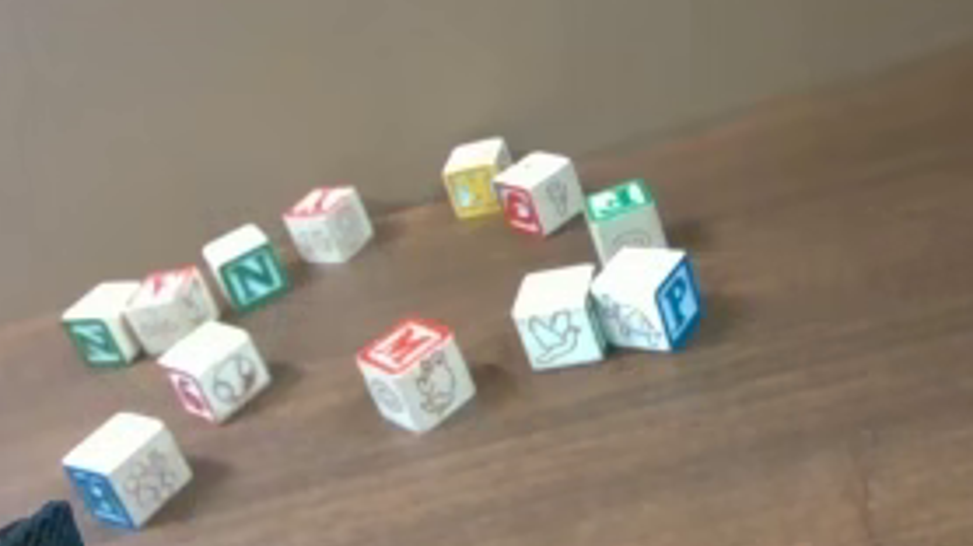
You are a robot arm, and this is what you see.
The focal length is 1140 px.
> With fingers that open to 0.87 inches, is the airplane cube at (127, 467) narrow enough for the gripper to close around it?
no
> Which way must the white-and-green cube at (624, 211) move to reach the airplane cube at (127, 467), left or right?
left
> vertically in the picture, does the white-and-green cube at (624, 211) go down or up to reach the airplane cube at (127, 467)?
down
